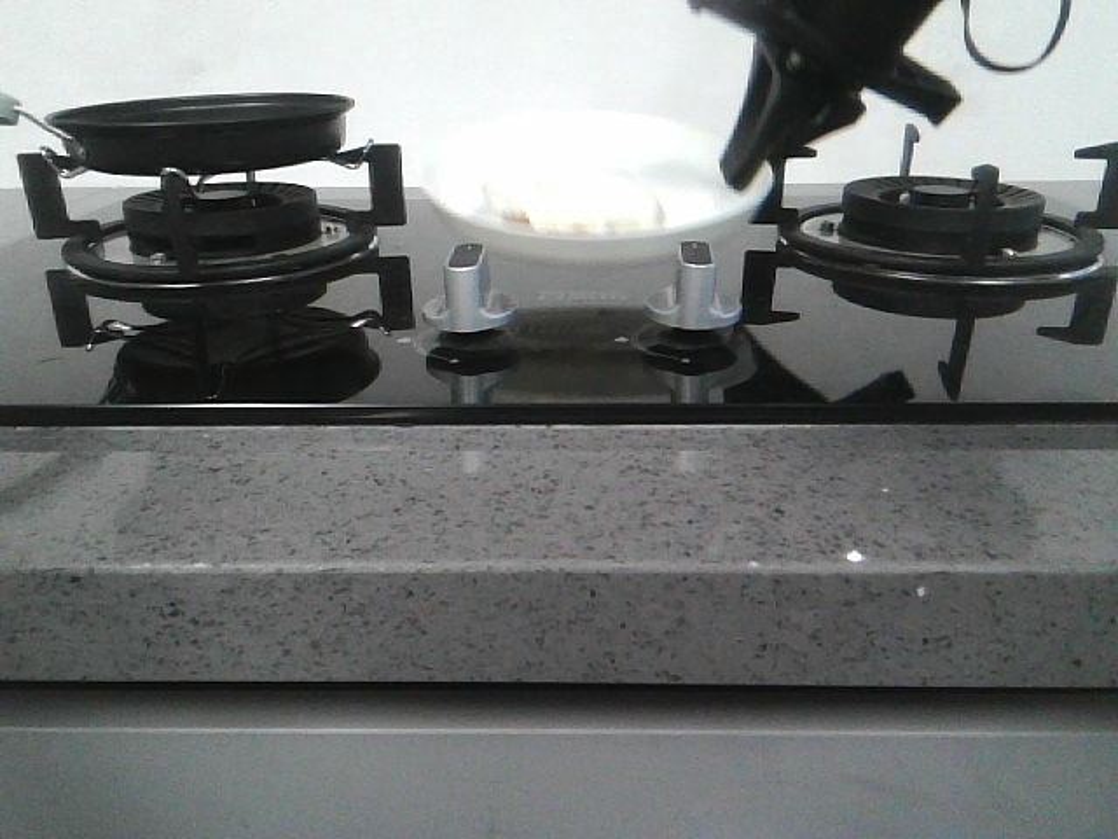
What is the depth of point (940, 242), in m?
0.471
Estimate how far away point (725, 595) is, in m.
0.234
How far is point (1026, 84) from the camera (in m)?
0.750
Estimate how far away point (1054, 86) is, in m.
0.749
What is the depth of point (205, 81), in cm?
76.1
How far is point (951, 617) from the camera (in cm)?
23.5
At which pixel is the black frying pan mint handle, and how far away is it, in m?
(227, 131), 0.434 m
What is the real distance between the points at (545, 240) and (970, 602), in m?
0.234
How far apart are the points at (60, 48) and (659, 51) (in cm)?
52.6
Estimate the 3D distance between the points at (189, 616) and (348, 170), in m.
0.623
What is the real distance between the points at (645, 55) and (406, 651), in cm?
63.9
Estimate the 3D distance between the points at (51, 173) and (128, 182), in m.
0.318
